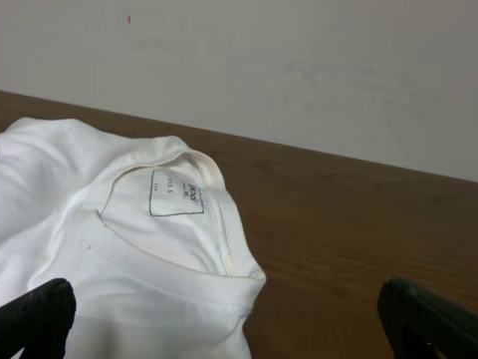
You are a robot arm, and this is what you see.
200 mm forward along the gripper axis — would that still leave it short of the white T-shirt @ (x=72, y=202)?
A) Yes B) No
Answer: B
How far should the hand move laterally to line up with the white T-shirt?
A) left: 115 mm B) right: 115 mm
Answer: A
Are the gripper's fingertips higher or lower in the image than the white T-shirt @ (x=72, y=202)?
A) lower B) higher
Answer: A
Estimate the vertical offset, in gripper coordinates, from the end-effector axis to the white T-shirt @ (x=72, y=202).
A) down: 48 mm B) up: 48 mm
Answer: A
